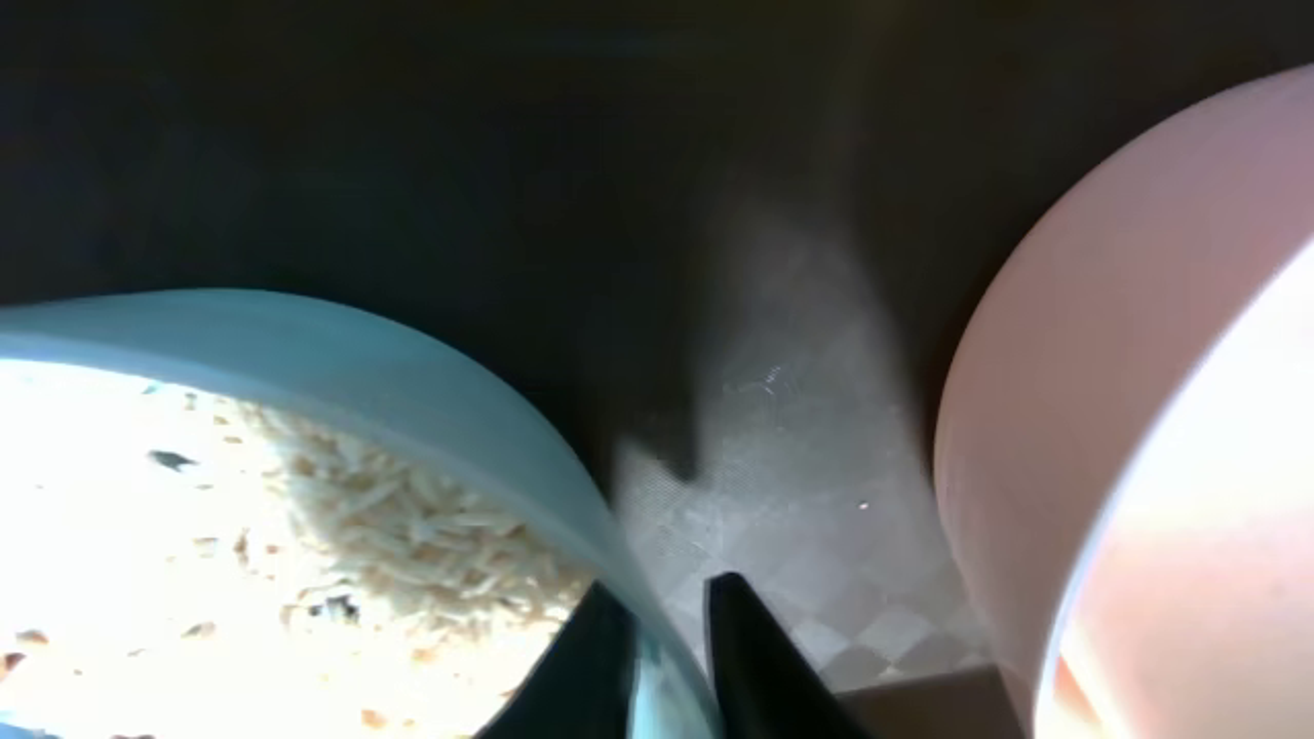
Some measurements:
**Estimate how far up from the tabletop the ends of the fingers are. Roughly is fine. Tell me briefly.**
To bring its tips level with the tabletop, the hand must descend 17 mm.

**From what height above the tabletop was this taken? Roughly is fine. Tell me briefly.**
The lens's height over the tabletop is 88 mm.

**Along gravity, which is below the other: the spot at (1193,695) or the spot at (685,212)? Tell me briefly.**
Of the spot at (1193,695) and the spot at (685,212), the spot at (685,212) is lower.

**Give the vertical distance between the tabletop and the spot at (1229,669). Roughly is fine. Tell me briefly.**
The spot at (1229,669) is 19 mm above the tabletop.

